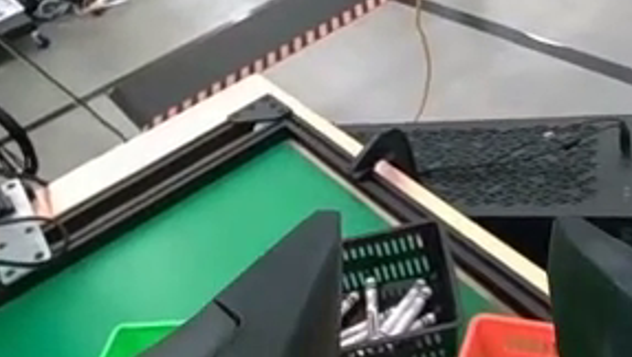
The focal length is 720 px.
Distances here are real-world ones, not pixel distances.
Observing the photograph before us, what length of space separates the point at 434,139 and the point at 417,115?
108.1cm

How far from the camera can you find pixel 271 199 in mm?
757

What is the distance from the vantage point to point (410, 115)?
7.492ft

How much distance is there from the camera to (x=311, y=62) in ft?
9.005

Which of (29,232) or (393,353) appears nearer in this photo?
(393,353)

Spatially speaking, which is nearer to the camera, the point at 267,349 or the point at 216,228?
the point at 267,349

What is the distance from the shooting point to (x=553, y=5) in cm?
257.4

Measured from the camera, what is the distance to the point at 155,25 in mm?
3426

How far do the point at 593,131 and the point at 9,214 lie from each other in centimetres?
83.3

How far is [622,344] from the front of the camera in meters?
0.073

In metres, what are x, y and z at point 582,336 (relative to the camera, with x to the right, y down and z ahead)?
(0.032, 0.019, 0.084)

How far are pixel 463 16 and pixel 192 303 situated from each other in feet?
7.442

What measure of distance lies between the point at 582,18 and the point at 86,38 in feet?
7.639

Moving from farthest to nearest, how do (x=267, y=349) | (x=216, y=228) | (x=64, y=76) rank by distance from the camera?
(x=64, y=76)
(x=216, y=228)
(x=267, y=349)

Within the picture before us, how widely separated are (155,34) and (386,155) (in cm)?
279.8

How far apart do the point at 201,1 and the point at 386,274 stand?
10.211 ft

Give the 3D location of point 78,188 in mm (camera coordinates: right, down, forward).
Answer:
(-274, 10, 857)

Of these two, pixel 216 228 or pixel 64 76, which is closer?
pixel 216 228

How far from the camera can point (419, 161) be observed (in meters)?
1.175

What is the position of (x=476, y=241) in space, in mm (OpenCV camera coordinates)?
(139, 53, 607)

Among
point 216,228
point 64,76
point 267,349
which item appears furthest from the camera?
point 64,76

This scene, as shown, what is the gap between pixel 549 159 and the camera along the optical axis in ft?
3.550

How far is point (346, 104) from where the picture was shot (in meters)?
2.435
